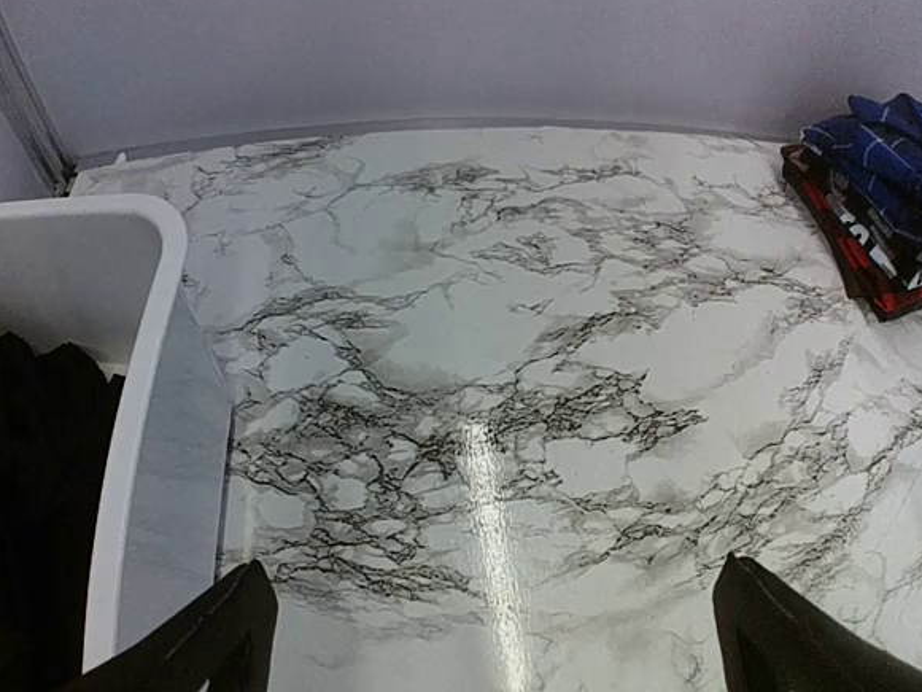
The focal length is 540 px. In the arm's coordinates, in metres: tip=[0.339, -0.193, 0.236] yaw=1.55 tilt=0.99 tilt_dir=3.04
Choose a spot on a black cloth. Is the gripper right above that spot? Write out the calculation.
Black cloth: at (43, 409)
Spot straight below the gripper: (448, 611)
Error right in the image ≈ -0.271 m
Error up in the image ≈ 0.086 m
Image right, in the arm's axes = (cos(yaw), sin(yaw)) = (cos(1.55), sin(1.55)) = (0.021, 1.000)
Image up, in the arm's axes = (-sin(yaw), cos(yaw)) = (-1.000, 0.021)
Move = error right × image right + error up × image up = -0.271 × (0.021, 1.000) + 0.086 × (-1.000, 0.021) = (-0.092, -0.269) m
Goal = tip + move = (0.339, -0.193) + (-0.092, -0.269) = (0.247, -0.462) m
Length of the move = √((-0.092)² + (-0.269)²) = 0.284 m
Lined up (within 0.02 m)? 0.284 ≥ 0.02, so no
